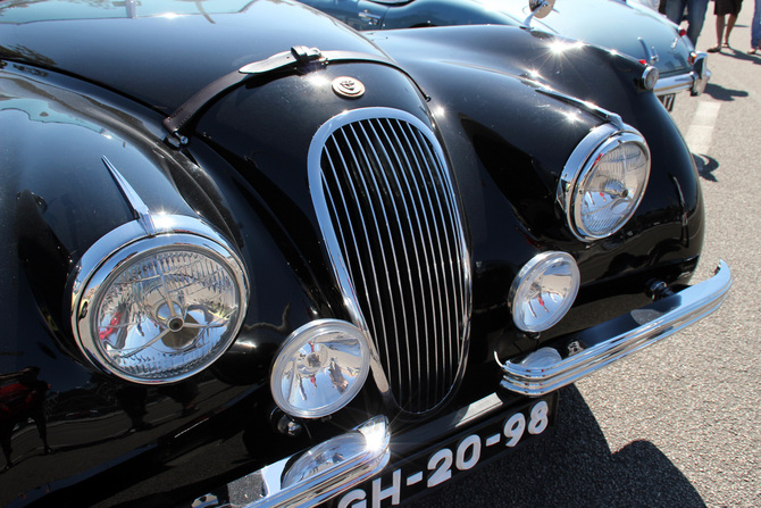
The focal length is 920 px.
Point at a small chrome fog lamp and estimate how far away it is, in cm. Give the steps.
Pixel: (320, 368)
Opposite edges: (281, 408), (360, 330)
Apparent size = √((360 − 281)² + (408 − 330)²) = 111 px
Real size ≈ 13.7 cm
Depth = focal length × real size ÷ apparent size = 920 × 13.7 ÷ 111 = 113.5 cm
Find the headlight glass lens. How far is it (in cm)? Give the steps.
Pixel: (162, 310)
Opposite edges: (83, 342), (244, 279)
Apparent size = √((244 − 83)² + (342 − 279)²) = 173 px
Real size ≈ 19.2 cm
Depth = focal length × real size ÷ apparent size = 920 × 19.2 ÷ 173 = 102.1 cm
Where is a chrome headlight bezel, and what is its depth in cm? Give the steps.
Pixel: (134, 252)
Opposite edges: (73, 318), (236, 250)
Apparent size = √((236 − 73)² + (318 − 250)²) = 177 px
Real size ≈ 19.1 cm
Depth = focal length × real size ÷ apparent size = 920 × 19.1 ÷ 177 = 99.3 cm
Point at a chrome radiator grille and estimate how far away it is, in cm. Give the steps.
Pixel: (399, 248)
Opposite edges: (365, 111), (435, 405)
Apparent size = √((435 − 365)² + (405 − 111)²) = 302 px
Real size ≈ 40.2 cm
Depth = focal length × real size ÷ apparent size = 920 × 40.2 ÷ 302 = 122.5 cm
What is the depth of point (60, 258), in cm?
100.6
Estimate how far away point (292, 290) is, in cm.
115.7
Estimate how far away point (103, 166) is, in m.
1.095
